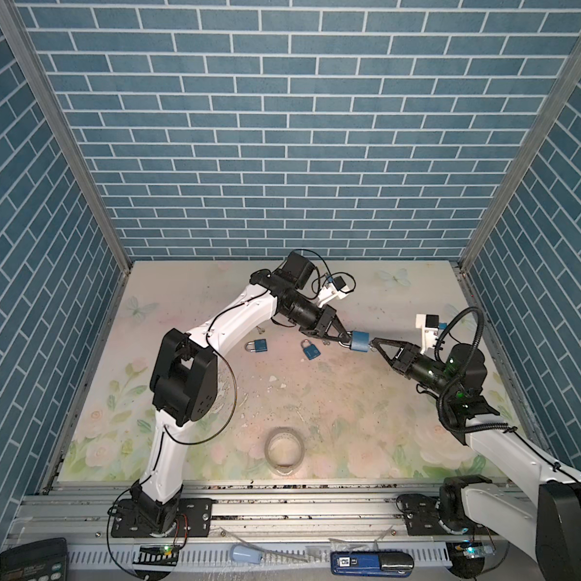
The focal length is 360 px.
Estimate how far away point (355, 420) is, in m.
0.89
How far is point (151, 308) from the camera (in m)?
1.12
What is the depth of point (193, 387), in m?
0.53
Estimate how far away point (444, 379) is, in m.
0.70
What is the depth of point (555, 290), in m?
0.86
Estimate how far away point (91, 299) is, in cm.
106.5
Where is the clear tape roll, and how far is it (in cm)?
(284, 448), 84.8 cm
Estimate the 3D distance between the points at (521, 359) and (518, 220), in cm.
39.2
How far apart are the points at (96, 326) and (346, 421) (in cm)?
79.3
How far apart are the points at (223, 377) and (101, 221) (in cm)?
62.1
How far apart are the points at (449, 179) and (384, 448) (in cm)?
76.0
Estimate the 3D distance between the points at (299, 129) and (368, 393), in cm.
70.5
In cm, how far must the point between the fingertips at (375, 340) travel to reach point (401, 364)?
10.3
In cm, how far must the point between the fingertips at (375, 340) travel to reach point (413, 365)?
10.5
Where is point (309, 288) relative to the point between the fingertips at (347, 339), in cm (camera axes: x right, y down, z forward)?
-8.9, -11.5, -1.4
